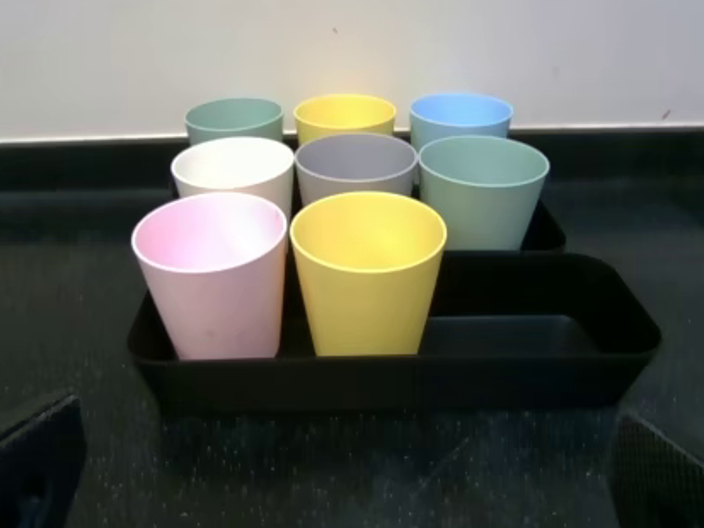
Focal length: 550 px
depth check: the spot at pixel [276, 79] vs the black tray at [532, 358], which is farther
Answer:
spot at pixel [276, 79]
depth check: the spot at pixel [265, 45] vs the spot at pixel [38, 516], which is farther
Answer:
spot at pixel [265, 45]
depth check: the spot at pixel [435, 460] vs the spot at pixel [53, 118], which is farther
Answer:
spot at pixel [53, 118]
